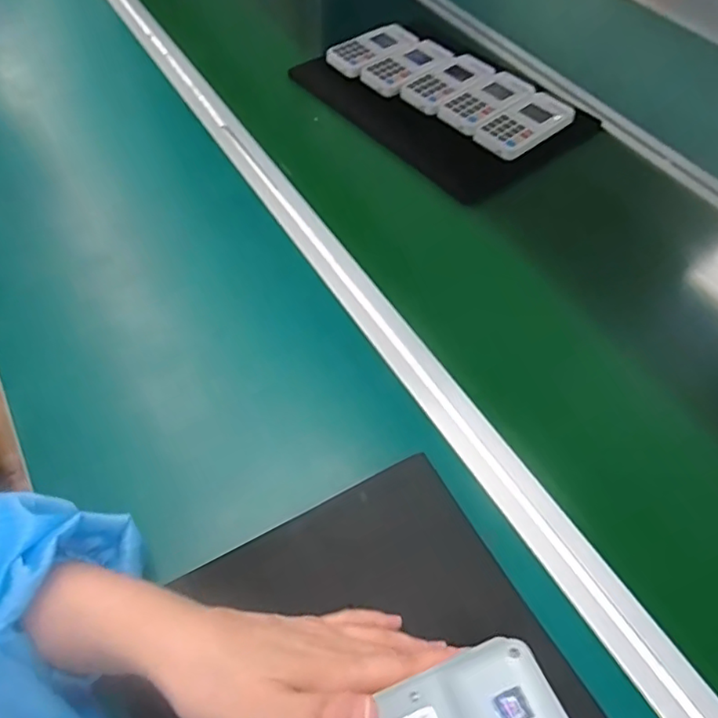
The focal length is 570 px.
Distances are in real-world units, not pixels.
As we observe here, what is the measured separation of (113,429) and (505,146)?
0.521 meters

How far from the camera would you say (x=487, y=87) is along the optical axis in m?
0.733

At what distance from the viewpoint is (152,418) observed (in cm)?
50.9

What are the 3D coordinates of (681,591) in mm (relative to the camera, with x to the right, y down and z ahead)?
(378, 273, 673)

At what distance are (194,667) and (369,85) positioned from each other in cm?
70.9

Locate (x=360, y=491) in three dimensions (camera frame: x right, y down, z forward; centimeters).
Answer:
(0.1, 9.8, 42.4)

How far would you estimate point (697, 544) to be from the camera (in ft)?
2.271

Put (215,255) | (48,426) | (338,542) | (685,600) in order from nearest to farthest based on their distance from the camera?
1. (338,542)
2. (48,426)
3. (215,255)
4. (685,600)

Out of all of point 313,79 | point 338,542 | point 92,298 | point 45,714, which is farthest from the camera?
point 313,79

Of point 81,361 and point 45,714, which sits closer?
point 45,714

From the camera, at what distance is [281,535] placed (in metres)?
0.409

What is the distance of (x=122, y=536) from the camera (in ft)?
1.190

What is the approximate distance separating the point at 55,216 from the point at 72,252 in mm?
66

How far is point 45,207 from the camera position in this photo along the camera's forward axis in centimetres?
61.7

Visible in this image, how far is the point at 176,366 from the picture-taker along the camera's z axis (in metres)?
0.538

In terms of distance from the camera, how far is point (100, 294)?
0.554 m

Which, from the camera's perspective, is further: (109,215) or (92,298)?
(109,215)

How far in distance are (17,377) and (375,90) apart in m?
0.552

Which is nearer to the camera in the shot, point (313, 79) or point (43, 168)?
point (43, 168)

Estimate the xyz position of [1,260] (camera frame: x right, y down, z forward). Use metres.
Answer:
(-0.347, -0.095, 0.554)

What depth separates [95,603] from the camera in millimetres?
298

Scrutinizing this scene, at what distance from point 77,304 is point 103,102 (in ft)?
1.092

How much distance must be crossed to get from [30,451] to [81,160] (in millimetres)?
390
